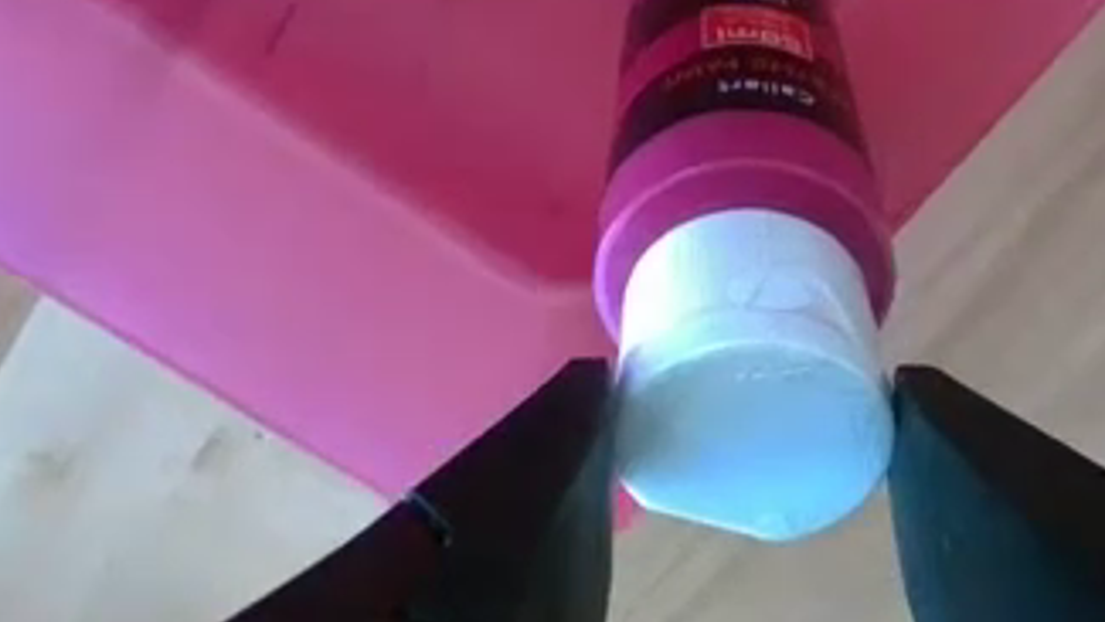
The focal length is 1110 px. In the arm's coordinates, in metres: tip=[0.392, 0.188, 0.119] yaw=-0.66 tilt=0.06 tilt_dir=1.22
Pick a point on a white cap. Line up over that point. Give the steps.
White cap: pixel (756, 426)
Where the gripper would land: (754, 435)
Error right in the picture ≈ -0.001 m
Error up in the picture ≈ 0.004 m
Picture right, in the arm's axes = (cos(yaw), sin(yaw)) = (cos(-0.66), sin(-0.66)) = (0.790, -0.613)
Picture up, in the arm's axes = (-sin(yaw), cos(yaw)) = (0.613, 0.790)
Move = error right × picture right + error up × picture up = -0.001 × (0.790, -0.613) + 0.004 × (0.613, 0.790) = (0.002, 0.004) m
Target = tip + move = (0.392, 0.188) + (0.002, 0.004) = (0.394, 0.192) m
Distance to move = √(0.002² + 0.004²) = 0.004 m
Already lined up (within 0.02 m)? 0.004 < 0.02, so yes
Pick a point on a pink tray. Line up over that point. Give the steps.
Pink tray: pixel (232, 93)
Where the gripper would land: (754, 435)
Error right in the picture ≈ -0.090 m
Error up in the picture ≈ 0.019 m
Picture right, in the arm's axes = (cos(yaw), sin(yaw)) = (cos(-0.66), sin(-0.66)) = (0.790, -0.613)
Picture up, in the arm's axes = (-sin(yaw), cos(yaw)) = (0.613, 0.790)
Move = error right × picture right + error up × picture up = -0.090 × (0.790, -0.613) + 0.019 × (0.613, 0.790) = (-0.059, 0.070) m
Target = tip + move = (0.392, 0.188) + (-0.059, 0.070) = (0.333, 0.258) m
Distance to move = √((-0.059)² + 0.070²) = 0.092 m
Already lined up (within 0.02 m)? 0.092 ≥ 0.02, so no
